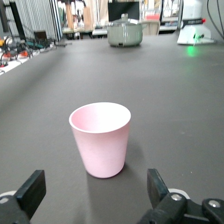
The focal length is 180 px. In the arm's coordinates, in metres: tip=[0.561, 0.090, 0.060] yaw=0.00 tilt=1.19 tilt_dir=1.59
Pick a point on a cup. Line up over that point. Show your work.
Cup: at (100, 138)
Spot straight below the gripper: (103, 220)
Error right in the picture ≈ 0.003 m
Error up in the picture ≈ 0.046 m
Picture right, in the arm's axes = (cos(yaw), sin(yaw)) = (cos(0.00), sin(0.00)) = (1.000, 0.000)
Picture up, in the arm's axes = (-sin(yaw), cos(yaw)) = (0.000, 1.000)
Move = error right · picture right + error up · picture up = 0.003 · (1.000, 0.000) + 0.046 · (0.000, 1.000) = (0.003, 0.046) m
Target = tip + move = (0.561, 0.090) + (0.003, 0.046) = (0.564, 0.136) m
Distance to move = √(0.003² + 0.046²) = 0.046 m
Lined up already (within 0.02 m)? 0.046 ≥ 0.02, so no
